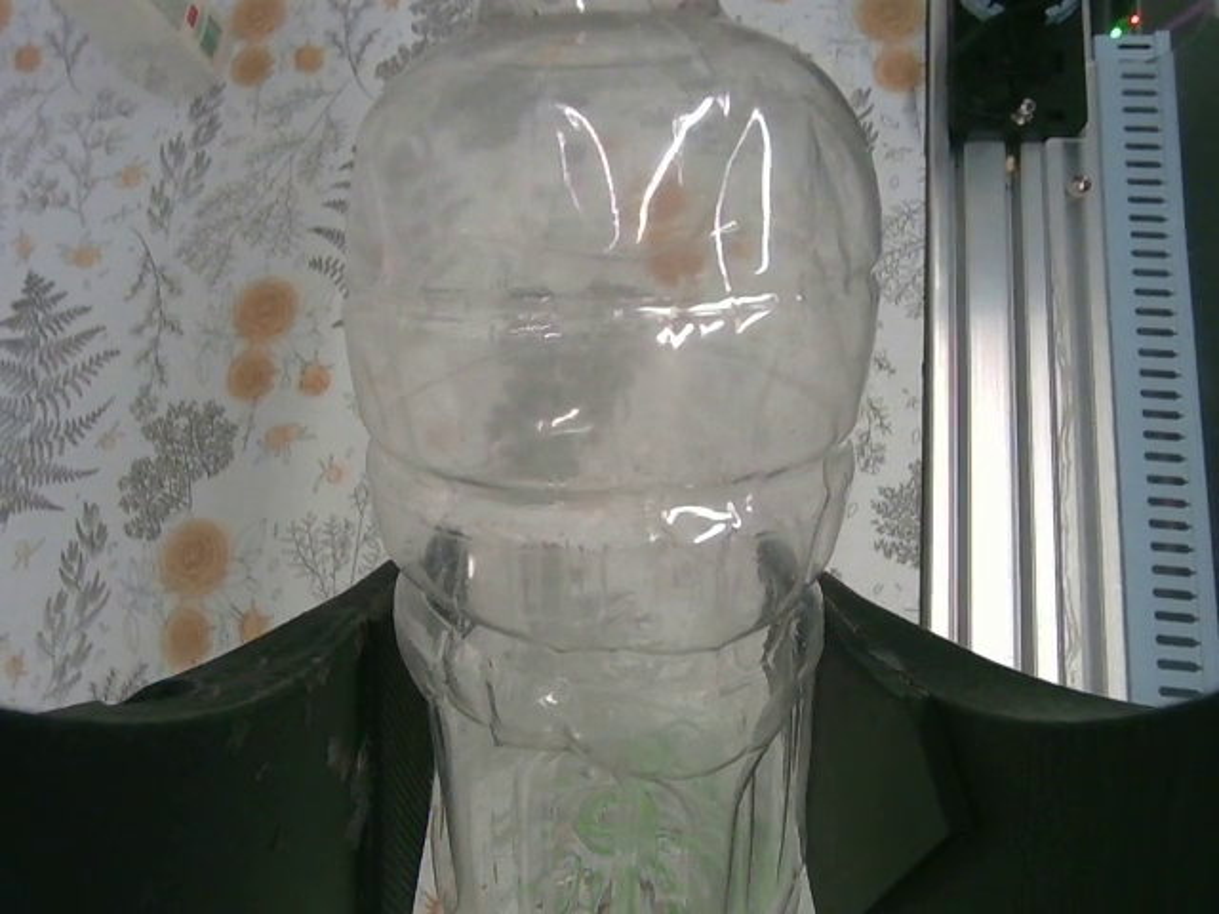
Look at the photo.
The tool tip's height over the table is 23 centimeters.
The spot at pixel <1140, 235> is 0 centimeters above the table.
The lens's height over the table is 38 centimeters.
